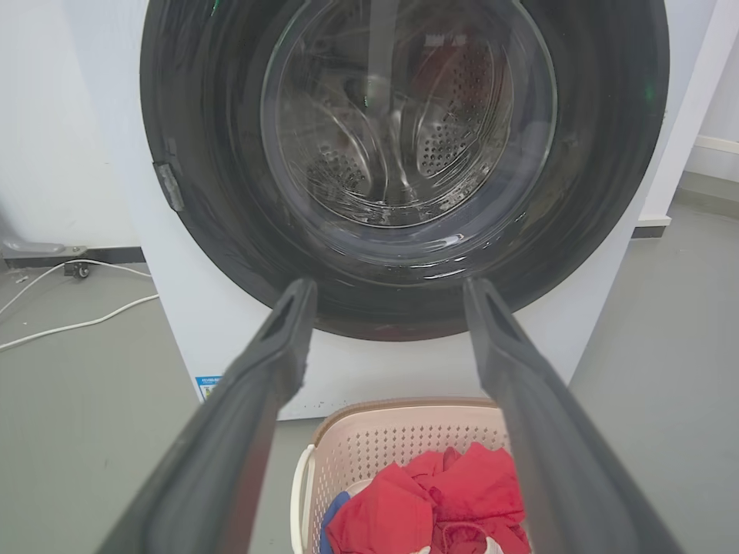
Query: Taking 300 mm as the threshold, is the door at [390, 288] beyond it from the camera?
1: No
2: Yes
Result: 2
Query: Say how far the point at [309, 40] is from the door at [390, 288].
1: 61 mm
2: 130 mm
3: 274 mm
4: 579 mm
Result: 3
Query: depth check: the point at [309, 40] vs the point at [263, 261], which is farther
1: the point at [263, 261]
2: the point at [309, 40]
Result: 1
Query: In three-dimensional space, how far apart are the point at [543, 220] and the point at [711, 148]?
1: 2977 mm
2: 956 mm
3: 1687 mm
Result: 3
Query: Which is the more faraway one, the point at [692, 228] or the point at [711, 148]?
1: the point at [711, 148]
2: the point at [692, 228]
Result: 1
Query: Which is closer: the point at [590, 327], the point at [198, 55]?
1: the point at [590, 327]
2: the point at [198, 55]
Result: 2
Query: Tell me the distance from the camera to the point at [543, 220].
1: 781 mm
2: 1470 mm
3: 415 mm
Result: 3
